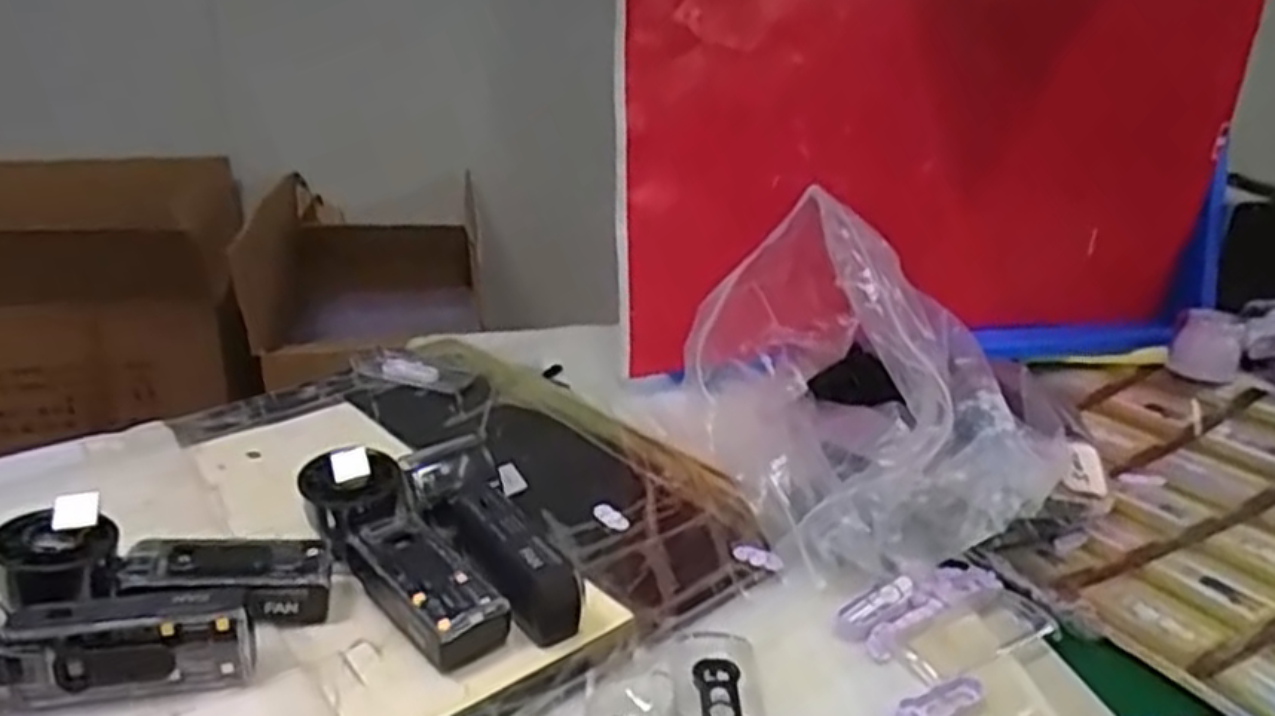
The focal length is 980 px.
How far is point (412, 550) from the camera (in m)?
0.520
